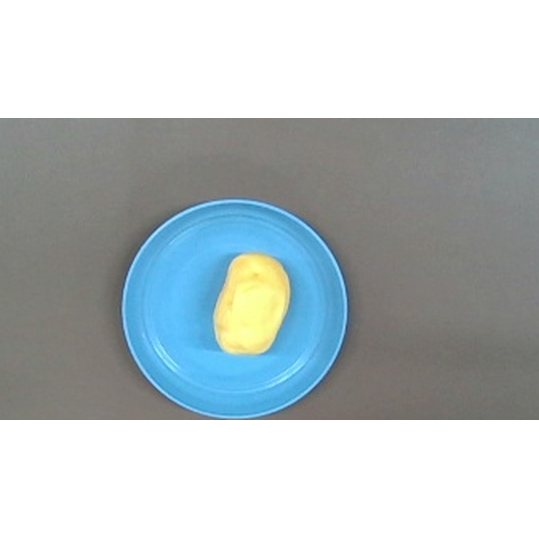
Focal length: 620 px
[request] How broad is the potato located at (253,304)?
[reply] About 5.9 cm
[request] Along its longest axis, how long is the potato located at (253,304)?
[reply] About 8.8 cm
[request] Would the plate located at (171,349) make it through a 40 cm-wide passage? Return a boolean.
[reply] True
